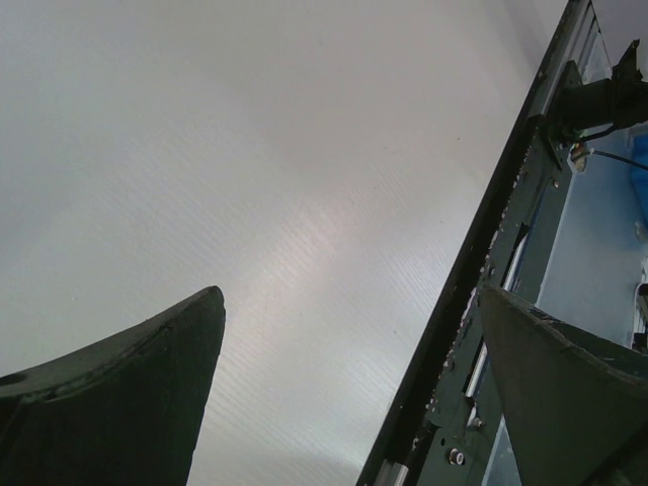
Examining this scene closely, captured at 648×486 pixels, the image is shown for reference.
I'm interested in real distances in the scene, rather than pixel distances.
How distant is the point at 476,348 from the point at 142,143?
348mm

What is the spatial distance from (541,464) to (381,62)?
0.340 metres

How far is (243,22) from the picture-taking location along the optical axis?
0.929 ft

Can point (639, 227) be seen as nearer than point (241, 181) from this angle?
No

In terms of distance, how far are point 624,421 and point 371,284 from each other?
27.5cm

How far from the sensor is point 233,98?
27.5cm

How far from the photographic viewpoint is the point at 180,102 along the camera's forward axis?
0.830 ft

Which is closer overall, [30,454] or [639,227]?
[30,454]

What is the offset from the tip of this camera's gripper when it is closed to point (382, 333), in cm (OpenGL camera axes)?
(3.7, -5.3, -19.5)

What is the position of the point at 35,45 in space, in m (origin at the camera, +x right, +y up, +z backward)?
(-0.132, 0.091, -0.210)

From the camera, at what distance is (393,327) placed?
1.159 feet

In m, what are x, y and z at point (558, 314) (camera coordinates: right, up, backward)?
(0.312, -0.095, -0.556)

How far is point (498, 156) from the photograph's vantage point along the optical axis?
49.5 cm

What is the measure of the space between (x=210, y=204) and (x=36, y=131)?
87 mm

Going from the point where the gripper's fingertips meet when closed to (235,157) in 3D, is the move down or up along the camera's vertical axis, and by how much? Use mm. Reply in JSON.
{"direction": "up", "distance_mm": 71}

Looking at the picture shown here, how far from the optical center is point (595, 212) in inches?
27.24

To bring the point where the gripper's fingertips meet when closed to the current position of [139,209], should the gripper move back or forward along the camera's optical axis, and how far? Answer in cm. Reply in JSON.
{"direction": "forward", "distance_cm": 8.5}

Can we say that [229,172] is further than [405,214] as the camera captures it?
No

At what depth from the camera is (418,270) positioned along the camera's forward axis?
380mm

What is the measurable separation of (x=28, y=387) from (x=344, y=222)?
26.6 cm

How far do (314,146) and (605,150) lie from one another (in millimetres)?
692

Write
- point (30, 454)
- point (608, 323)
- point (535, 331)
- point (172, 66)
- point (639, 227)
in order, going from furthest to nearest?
point (639, 227), point (608, 323), point (172, 66), point (535, 331), point (30, 454)

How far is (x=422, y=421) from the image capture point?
36.4 cm

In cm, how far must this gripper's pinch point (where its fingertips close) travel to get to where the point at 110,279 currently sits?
13.6

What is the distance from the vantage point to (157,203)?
0.240m

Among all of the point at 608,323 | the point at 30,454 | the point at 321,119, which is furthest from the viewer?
the point at 608,323

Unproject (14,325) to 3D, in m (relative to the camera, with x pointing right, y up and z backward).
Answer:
(-0.133, -0.036, -0.197)
